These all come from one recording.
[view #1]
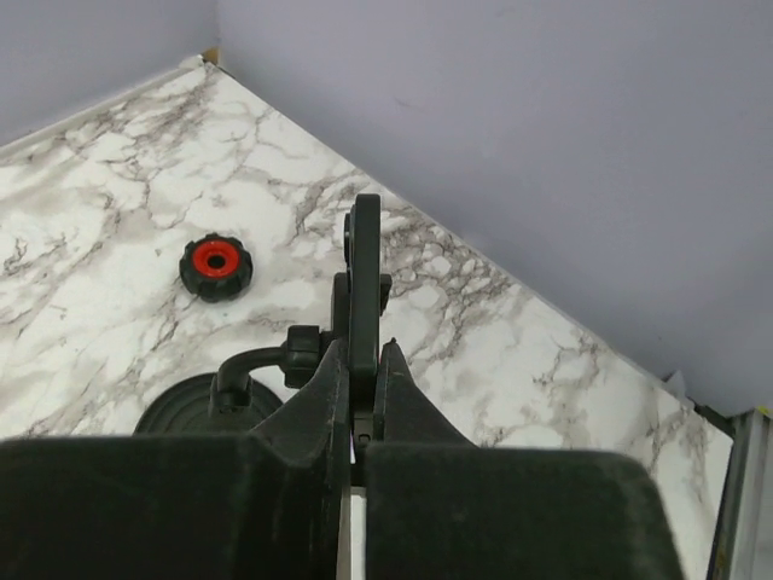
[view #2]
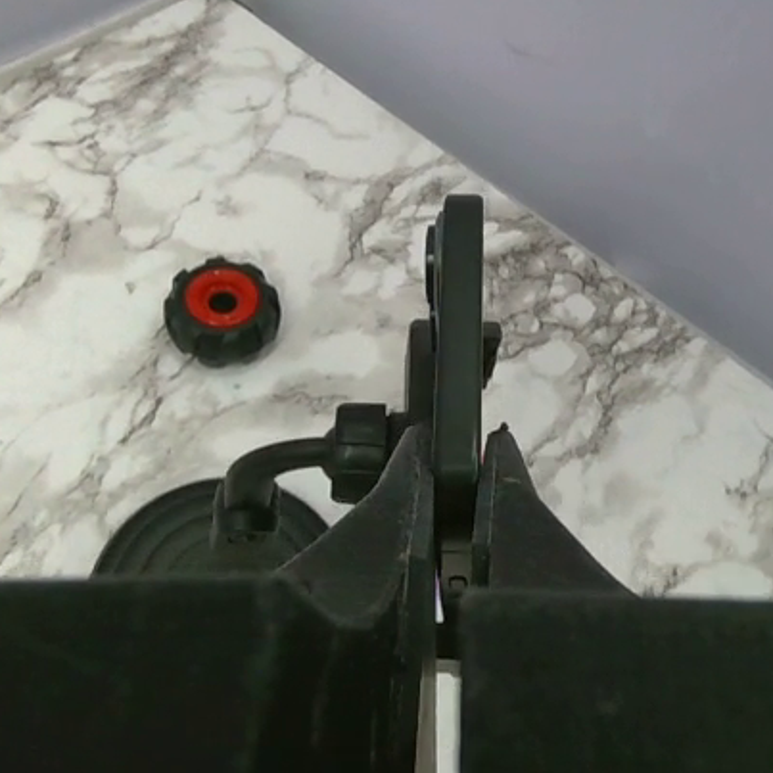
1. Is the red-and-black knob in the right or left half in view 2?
Left.
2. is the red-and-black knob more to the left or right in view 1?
Left.
